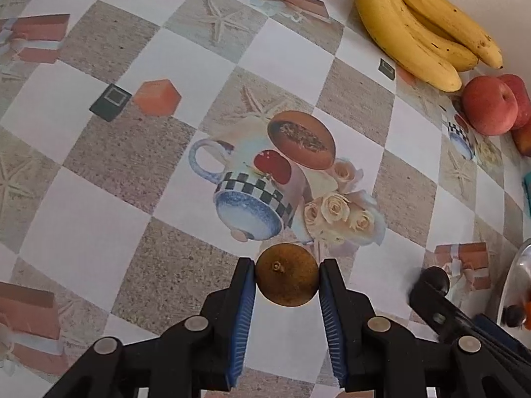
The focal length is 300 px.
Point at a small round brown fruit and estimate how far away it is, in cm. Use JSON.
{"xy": [287, 282], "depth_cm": 10.9}
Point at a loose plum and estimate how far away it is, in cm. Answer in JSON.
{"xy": [436, 277], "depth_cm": 20.6}
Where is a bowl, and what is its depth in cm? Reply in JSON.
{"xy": [520, 273], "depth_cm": 28.4}
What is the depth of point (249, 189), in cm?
18.8
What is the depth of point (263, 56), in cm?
21.9
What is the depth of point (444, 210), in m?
0.249
